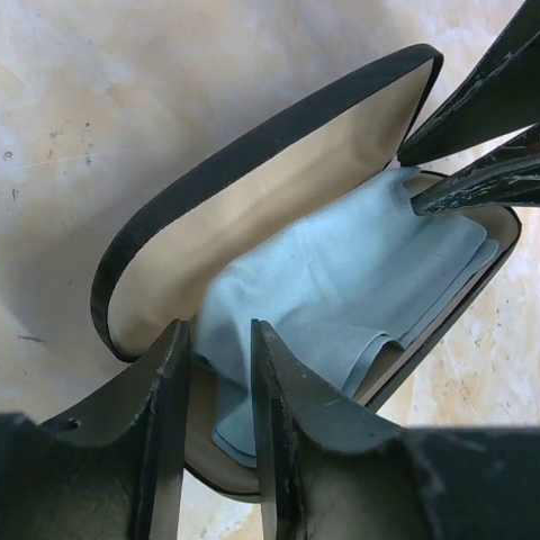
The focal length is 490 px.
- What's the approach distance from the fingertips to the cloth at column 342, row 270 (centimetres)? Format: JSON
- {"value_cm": 3.5}
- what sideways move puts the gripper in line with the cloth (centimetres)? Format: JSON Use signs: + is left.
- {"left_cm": -4.6}
